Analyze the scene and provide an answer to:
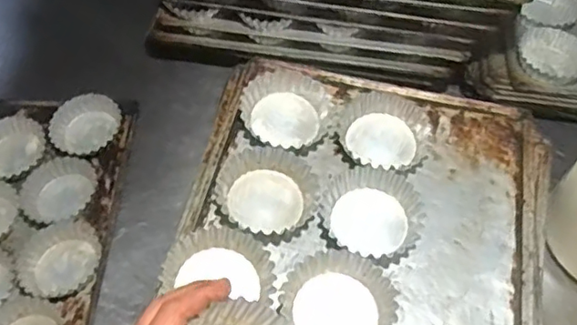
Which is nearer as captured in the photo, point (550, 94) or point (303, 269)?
point (303, 269)

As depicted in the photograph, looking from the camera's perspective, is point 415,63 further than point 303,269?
Yes

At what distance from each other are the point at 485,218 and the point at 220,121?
0.30 m

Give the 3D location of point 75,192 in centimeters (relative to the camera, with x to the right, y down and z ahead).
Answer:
(-29.1, 4.1, 80.0)

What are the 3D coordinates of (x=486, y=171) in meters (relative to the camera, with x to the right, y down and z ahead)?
(0.211, 0.010, 0.629)

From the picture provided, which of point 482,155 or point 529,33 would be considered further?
point 529,33

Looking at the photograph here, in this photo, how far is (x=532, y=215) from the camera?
601 mm

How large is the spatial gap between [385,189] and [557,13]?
20.39 inches

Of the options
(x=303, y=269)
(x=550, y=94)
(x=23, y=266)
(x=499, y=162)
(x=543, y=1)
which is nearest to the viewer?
(x=303, y=269)

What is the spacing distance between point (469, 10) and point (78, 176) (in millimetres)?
569

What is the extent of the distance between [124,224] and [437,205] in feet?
1.32

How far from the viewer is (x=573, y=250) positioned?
0.72m

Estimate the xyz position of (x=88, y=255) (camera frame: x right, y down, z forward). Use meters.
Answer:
(-0.250, 0.117, 0.737)

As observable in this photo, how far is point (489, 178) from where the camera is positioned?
0.62m

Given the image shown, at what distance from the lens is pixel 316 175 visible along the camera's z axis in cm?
61.4

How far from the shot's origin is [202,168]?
608mm

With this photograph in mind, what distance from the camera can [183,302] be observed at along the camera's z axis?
1.236 ft

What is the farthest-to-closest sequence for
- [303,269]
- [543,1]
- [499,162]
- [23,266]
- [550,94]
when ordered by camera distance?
[543,1]
[550,94]
[23,266]
[499,162]
[303,269]

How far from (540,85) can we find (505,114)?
20.7 cm

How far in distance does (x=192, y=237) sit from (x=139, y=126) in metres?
0.36

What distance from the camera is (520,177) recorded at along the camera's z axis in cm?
62.4

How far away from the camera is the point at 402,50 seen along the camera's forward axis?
860 mm

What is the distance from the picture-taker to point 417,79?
34.40 inches
